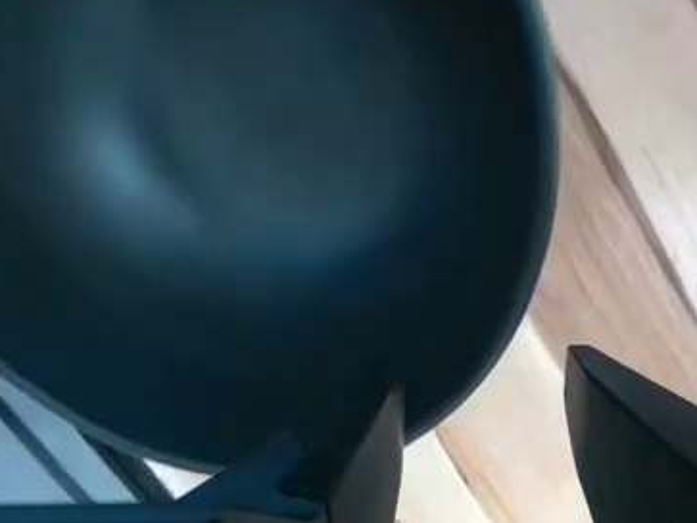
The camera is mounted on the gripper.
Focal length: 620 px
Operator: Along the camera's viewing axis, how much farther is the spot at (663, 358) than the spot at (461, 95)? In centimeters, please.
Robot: 2.7 cm.
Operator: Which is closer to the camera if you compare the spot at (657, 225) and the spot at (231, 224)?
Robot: The spot at (657, 225).
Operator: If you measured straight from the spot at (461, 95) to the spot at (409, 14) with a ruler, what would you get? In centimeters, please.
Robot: 2.2 cm.
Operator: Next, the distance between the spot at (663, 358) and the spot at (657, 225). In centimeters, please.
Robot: 4.2 cm.
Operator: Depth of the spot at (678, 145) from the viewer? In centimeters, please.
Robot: 14.6 cm.
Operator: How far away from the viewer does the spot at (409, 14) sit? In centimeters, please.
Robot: 14.5 cm.
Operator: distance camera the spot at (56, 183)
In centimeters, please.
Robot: 17.4 cm.
